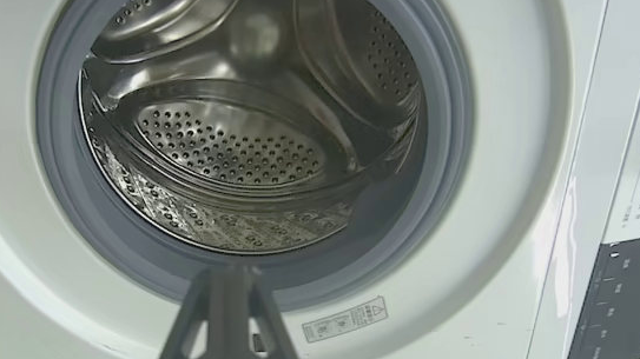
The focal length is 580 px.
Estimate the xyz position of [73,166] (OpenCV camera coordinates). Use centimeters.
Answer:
(-20.8, -1.2, 47.3)

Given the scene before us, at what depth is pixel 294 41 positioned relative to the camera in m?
0.82

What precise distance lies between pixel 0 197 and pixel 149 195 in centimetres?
13.7

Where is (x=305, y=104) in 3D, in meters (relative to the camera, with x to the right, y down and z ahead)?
(-0.023, -0.106, 0.848)

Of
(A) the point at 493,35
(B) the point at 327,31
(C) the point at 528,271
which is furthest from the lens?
(B) the point at 327,31

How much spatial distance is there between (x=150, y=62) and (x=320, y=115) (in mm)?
253

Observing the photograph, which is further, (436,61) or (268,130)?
(268,130)

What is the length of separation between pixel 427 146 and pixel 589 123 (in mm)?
116

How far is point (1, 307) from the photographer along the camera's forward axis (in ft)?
1.67

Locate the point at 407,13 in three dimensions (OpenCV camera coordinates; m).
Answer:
(0.058, -0.115, 0.432)

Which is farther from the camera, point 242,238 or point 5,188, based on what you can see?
point 242,238

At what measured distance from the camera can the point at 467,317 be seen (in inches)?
21.23

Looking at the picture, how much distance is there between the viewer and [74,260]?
20.10 inches

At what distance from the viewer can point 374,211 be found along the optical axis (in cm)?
53.8

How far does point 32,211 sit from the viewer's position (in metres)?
0.48

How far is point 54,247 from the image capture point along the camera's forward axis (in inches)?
19.80

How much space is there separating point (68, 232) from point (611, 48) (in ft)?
1.47

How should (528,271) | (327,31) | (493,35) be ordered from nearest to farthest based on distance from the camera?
(493,35), (528,271), (327,31)

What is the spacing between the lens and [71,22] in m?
0.42

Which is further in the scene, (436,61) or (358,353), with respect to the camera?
(358,353)

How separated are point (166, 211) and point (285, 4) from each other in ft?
1.19

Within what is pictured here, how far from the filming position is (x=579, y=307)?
21.53 inches

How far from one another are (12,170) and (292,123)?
1.483 ft
